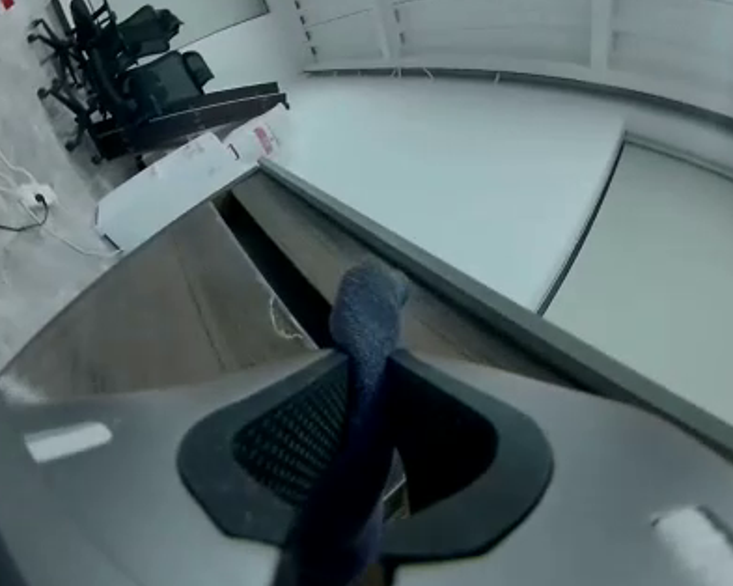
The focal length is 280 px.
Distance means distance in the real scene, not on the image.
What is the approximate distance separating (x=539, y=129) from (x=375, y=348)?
59.21 inches

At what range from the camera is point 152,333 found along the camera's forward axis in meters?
0.215

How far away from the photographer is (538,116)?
44.19 inches

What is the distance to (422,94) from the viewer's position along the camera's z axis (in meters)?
1.629

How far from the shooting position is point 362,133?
146.6 cm

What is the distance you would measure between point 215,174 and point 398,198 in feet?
3.408

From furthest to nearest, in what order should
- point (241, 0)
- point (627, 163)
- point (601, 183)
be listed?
point (241, 0) > point (627, 163) > point (601, 183)

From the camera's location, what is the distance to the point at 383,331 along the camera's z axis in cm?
11.2

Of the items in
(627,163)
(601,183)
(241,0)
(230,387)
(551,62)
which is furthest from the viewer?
(241,0)

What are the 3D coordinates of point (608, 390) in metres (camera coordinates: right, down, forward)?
(0.110, 0.052, 0.107)

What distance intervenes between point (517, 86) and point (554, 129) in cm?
67.3

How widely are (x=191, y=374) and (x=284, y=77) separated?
12.991 ft

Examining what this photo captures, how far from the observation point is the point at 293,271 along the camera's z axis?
8.56 inches

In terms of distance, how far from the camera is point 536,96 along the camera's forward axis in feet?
4.084

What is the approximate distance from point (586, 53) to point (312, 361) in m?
2.147

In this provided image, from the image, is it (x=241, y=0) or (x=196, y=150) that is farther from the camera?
(x=241, y=0)

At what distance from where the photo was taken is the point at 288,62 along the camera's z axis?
271.9 cm

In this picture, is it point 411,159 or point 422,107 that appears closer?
point 411,159

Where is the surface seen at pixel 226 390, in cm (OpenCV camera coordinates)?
(-3.7, 2.8, 7.3)

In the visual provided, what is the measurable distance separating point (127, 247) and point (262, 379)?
171.7 cm

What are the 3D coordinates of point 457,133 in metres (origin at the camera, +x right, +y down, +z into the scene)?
(0.475, -0.794, 1.213)

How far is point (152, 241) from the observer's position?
302 mm

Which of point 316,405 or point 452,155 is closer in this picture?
point 316,405
